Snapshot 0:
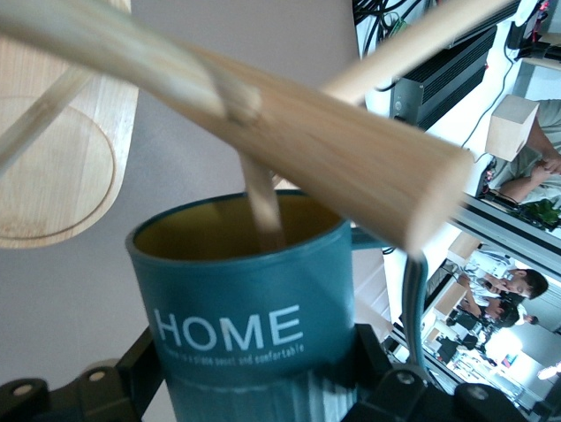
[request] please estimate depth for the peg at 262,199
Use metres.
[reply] 0.112 metres
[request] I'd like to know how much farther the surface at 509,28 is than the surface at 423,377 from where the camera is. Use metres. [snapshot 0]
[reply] 0.715 metres
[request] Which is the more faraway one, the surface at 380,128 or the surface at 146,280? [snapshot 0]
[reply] the surface at 146,280
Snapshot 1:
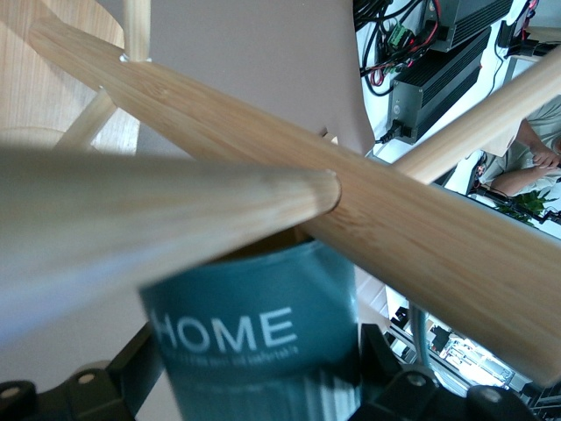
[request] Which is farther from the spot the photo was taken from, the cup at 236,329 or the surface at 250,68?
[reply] the surface at 250,68
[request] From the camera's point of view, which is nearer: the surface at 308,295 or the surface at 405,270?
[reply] the surface at 405,270
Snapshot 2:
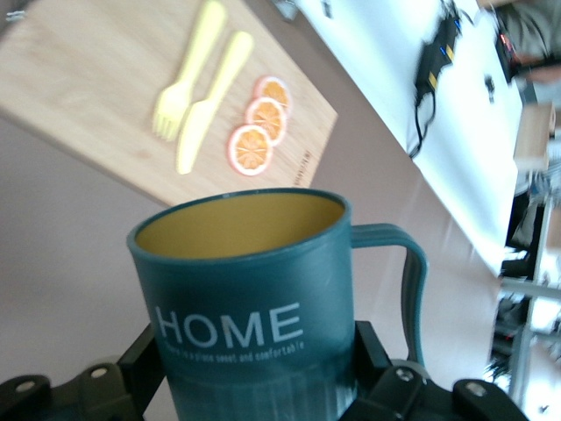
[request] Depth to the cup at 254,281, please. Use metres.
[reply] 0.094 metres
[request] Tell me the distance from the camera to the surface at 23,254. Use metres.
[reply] 0.263 metres
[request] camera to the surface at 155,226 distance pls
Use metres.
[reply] 0.132 metres
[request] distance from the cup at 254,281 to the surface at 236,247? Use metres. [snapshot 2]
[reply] 0.062 metres
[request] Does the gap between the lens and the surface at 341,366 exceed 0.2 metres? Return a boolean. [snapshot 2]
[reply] false
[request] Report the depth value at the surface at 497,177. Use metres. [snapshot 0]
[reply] 1.495 metres
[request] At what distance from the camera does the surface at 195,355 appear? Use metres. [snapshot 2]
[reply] 0.104 metres
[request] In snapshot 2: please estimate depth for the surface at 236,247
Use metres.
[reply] 0.154 metres
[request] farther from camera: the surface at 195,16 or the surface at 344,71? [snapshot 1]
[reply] the surface at 344,71
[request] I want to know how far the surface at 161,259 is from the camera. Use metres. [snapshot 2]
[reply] 0.096 metres
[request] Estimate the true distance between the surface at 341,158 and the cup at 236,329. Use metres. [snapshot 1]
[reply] 0.055 metres
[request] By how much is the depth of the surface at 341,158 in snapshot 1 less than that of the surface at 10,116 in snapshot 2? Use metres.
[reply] 0.167 metres
